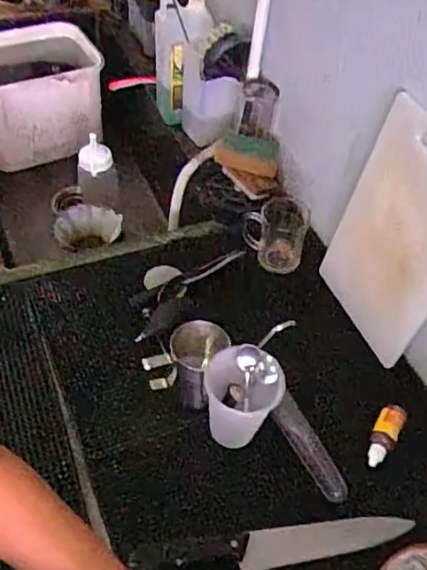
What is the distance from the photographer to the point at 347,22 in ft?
2.497

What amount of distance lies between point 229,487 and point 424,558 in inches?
8.82

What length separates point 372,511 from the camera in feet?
2.140

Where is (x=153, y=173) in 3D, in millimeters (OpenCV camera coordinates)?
(-130, -240, 1304)

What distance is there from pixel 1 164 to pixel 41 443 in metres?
0.873

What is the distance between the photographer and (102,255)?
0.943 meters

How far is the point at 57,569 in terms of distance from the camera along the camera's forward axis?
46.4cm

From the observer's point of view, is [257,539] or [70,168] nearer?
[257,539]

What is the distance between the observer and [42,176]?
1.379 meters

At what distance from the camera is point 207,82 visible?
3.363ft

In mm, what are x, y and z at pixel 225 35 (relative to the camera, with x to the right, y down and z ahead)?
(19, -389, 955)

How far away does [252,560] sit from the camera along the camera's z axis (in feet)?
1.999

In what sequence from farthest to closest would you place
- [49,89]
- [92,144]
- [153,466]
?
[49,89], [92,144], [153,466]

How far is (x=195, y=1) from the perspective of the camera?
1018 mm

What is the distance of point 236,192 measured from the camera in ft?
3.246

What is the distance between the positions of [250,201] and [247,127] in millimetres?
160

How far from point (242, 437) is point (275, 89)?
23.51 inches

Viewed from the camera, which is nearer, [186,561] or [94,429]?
[186,561]

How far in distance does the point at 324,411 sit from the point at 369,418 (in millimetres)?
57

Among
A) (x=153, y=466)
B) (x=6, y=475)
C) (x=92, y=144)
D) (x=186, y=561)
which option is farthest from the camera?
(x=92, y=144)

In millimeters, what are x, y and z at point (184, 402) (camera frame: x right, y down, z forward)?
(-36, 148, 722)

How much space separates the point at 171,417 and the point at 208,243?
319mm

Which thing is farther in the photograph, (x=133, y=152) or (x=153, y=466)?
(x=133, y=152)
